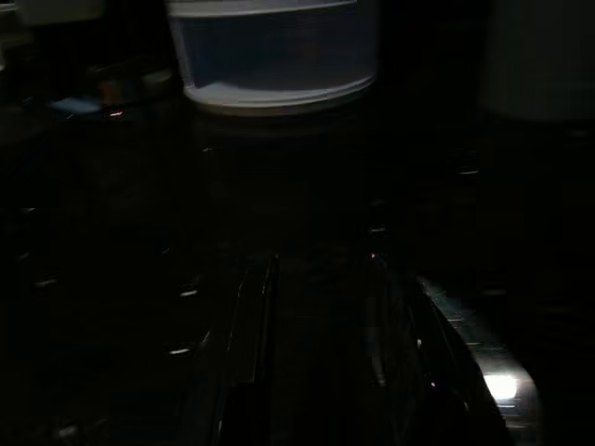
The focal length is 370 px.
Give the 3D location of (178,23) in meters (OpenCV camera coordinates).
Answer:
(-0.117, -0.203, 0.374)

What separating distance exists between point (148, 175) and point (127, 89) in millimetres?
229

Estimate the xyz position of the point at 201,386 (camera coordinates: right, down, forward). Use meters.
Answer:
(-0.016, 0.028, 0.063)

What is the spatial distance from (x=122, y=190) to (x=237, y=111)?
162 mm

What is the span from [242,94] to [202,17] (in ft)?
0.258

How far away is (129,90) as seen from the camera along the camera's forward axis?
0.458 m

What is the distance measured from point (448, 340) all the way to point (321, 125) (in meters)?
0.306

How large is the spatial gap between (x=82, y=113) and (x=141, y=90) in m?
0.075

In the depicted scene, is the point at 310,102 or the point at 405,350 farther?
the point at 310,102

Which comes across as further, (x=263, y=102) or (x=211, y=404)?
(x=263, y=102)

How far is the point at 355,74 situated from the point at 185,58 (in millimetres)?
181

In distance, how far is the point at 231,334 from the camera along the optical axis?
0.071 m

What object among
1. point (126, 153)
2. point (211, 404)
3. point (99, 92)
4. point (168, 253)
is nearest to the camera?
point (211, 404)

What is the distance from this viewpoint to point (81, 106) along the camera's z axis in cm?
46.1

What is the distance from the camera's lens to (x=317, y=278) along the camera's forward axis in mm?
178

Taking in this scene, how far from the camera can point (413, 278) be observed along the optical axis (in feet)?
0.291

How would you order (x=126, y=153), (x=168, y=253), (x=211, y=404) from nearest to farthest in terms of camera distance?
(x=211, y=404) < (x=168, y=253) < (x=126, y=153)

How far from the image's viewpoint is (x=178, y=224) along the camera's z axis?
23.0 centimetres

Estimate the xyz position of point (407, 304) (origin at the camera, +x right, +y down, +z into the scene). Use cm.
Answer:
(2.5, 1.7, 8.1)

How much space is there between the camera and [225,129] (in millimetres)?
370

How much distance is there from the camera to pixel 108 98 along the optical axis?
457 mm

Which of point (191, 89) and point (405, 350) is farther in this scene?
point (191, 89)

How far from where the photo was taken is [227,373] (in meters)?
0.064
